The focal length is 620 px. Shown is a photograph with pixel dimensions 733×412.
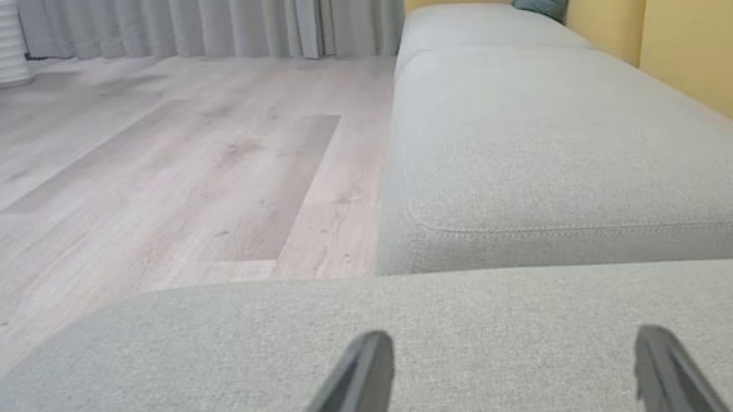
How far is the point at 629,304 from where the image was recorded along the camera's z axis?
0.383 m

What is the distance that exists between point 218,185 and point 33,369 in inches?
56.85

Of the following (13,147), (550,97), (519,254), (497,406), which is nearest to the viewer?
(497,406)

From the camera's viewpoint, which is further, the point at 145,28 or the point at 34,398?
the point at 145,28

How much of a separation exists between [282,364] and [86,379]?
115mm

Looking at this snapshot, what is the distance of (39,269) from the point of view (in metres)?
1.406

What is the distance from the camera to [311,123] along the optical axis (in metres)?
2.418

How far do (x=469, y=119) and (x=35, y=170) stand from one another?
1.569m

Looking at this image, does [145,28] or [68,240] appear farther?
[145,28]

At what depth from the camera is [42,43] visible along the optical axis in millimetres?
3989

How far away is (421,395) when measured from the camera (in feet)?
1.046

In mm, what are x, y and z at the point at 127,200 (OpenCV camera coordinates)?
(-596, -5, 1760)

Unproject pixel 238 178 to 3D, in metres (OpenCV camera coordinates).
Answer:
(-0.345, -0.069, 1.876)

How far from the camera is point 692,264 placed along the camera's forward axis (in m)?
0.436

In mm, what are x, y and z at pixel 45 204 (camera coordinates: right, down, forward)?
(-794, 6, 1774)

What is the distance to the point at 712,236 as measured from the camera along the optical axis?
0.597 metres

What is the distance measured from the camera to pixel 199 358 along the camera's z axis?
38.8 cm

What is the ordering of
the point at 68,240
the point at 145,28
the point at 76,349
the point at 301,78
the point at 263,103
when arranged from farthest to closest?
the point at 145,28 → the point at 301,78 → the point at 263,103 → the point at 68,240 → the point at 76,349

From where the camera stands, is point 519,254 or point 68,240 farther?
point 68,240

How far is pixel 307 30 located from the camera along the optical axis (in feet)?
12.444

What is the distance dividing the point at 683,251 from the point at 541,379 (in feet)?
1.224

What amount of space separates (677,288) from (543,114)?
520mm

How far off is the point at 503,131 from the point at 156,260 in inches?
34.34
